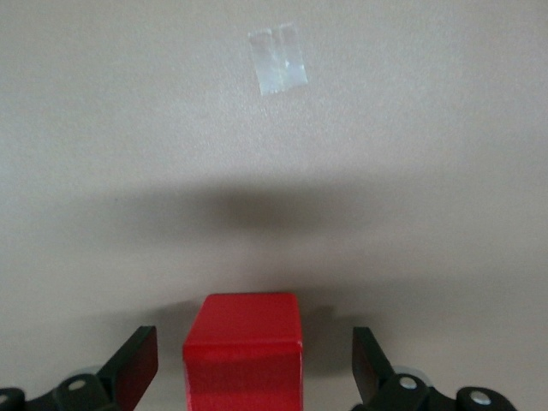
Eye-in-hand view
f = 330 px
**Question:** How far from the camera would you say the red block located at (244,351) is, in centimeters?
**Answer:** around 13.3 centimeters

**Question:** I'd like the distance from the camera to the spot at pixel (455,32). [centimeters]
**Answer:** around 16.1 centimeters

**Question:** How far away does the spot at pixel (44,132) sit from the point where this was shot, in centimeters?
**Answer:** around 16.4 centimeters

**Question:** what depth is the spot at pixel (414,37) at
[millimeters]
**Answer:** around 161 millimeters

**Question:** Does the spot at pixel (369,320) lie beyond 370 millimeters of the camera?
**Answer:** no

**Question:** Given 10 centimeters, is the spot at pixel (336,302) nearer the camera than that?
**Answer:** no

